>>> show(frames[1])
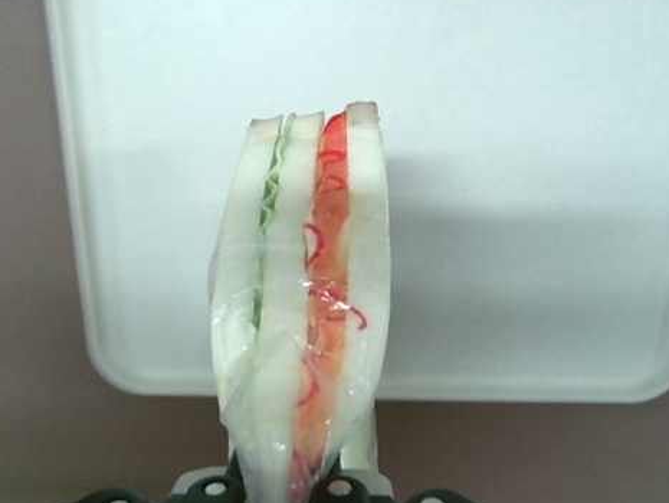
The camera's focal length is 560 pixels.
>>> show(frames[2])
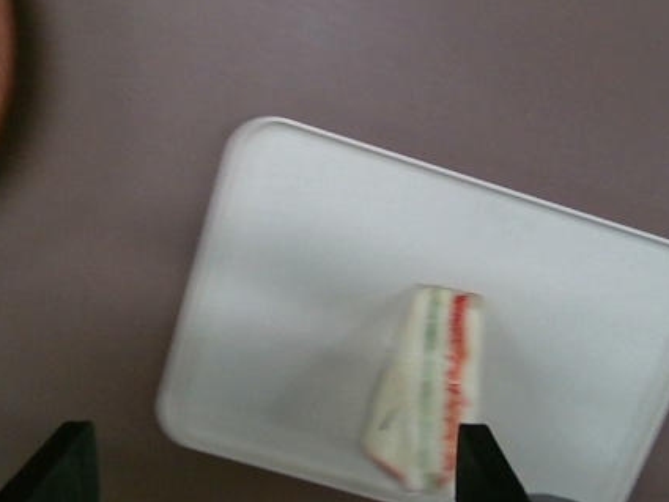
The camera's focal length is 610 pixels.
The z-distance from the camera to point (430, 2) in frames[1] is 29.8 centimeters.
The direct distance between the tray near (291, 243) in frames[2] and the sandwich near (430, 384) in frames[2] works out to 14.0 centimeters.
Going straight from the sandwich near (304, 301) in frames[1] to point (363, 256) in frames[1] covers 2.1 centimeters.
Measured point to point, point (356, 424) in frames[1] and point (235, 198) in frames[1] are 7.8 centimeters apart.
